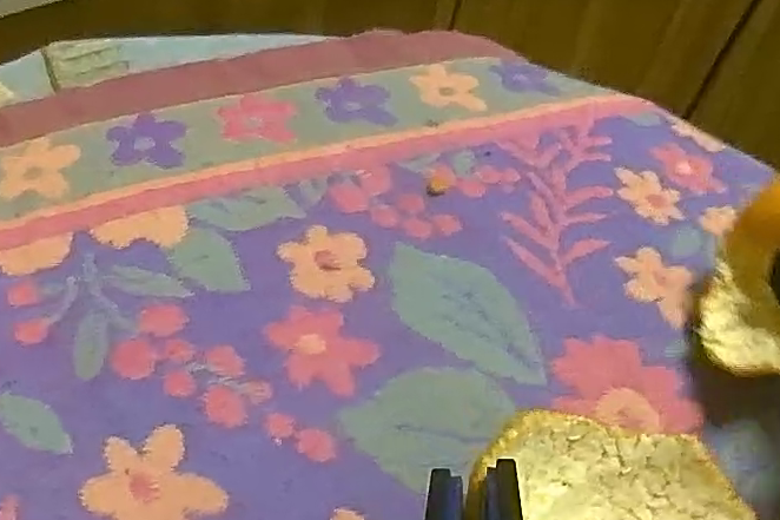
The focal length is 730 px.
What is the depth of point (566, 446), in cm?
14.0
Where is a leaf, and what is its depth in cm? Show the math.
Pixel: (454, 302)
Edges: (390, 270), (539, 347)
Size in the image = √((539 − 390)² + (347 − 270)²) = 168 px
True size ≈ 4.6 cm
Depth = focal length × true size / size in the image = 730 × 4.6 / 168 = 20.0 cm
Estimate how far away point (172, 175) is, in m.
0.206
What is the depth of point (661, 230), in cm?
24.4
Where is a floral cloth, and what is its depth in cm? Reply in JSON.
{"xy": [2, 409], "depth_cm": 14.4}
